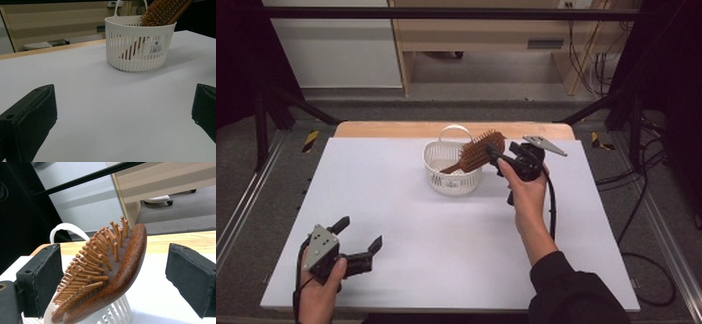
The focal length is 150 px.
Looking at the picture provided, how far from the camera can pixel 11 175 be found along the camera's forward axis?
117.0 centimetres

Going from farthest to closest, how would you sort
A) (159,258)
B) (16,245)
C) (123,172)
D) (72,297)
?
(16,245)
(123,172)
(159,258)
(72,297)

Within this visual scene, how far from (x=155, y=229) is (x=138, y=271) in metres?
1.43

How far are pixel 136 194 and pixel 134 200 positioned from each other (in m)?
0.07

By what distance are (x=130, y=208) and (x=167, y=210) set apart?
1.427 feet

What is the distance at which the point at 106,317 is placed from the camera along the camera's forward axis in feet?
0.53

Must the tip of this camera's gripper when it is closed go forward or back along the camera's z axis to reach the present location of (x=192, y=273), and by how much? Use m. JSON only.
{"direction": "back", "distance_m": 0.035}

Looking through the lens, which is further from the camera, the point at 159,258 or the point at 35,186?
the point at 35,186

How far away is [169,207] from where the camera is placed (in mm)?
1691

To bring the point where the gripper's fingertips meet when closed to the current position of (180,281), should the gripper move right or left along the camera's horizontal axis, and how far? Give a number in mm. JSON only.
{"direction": "right", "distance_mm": 39}

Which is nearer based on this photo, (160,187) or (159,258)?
(159,258)

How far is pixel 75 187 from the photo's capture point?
143.5cm

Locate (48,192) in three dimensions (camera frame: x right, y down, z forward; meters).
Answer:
(-0.498, -0.425, 1.198)

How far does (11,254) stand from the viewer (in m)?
1.28

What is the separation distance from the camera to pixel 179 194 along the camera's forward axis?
1847 mm

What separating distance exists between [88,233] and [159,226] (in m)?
0.80

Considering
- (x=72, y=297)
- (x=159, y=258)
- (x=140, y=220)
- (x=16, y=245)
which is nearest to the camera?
(x=72, y=297)

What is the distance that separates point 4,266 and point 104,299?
1.46 meters

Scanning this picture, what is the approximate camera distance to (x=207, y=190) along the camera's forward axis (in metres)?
1.70

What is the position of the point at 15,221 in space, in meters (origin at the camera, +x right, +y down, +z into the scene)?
(-0.844, -0.194, 1.291)

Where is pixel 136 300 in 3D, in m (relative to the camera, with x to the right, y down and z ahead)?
(0.046, 0.095, 0.244)

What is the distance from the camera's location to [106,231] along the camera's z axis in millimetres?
125

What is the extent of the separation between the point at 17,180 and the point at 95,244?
1.41m

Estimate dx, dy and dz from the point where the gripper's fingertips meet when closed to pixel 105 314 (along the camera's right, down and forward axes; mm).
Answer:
(-6, 69, 43)

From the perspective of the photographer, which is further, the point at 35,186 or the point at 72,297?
the point at 35,186

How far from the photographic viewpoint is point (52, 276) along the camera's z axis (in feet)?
0.27

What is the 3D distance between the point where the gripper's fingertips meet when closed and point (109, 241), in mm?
9
